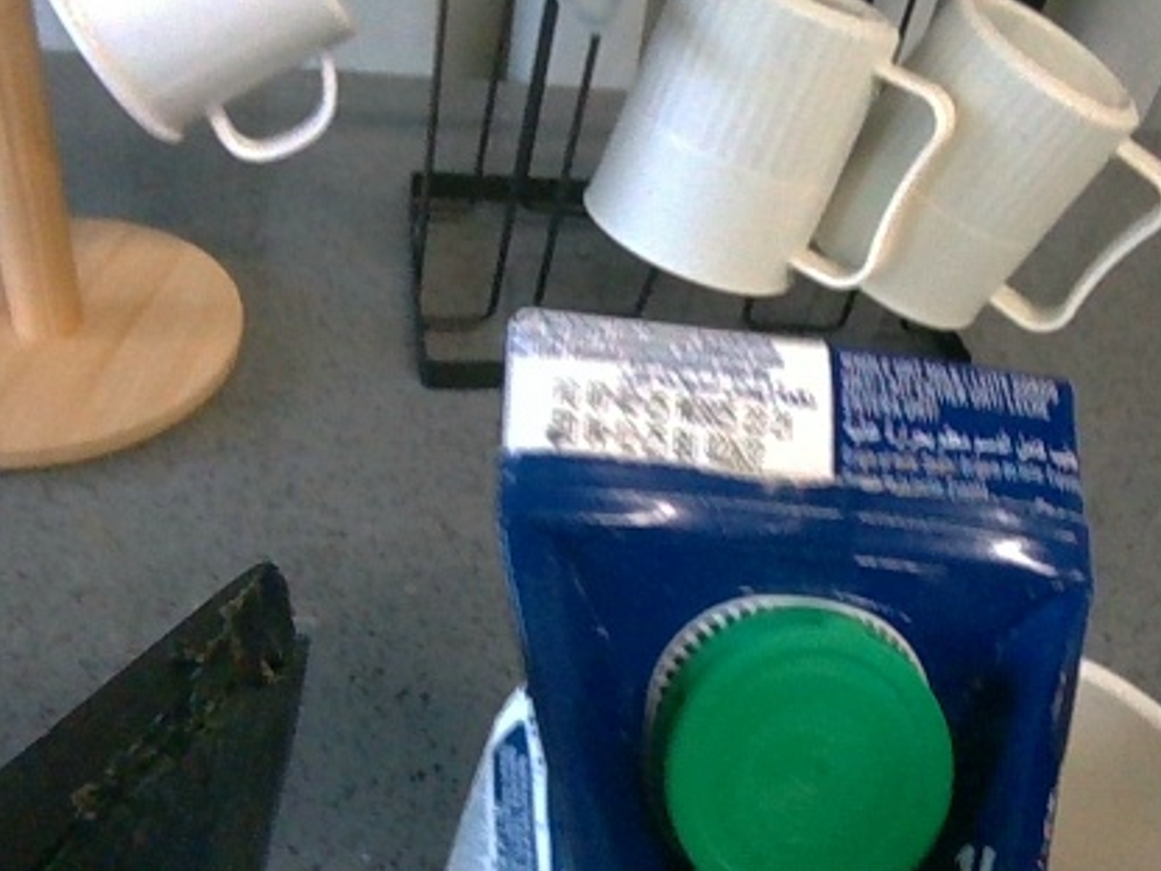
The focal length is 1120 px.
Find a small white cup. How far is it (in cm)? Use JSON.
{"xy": [1045, 113], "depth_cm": 35.3}
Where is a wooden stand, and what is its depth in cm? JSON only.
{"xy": [29, 341], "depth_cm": 37.1}
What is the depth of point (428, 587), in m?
0.34
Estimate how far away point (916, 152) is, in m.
0.37
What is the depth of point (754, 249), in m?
0.37
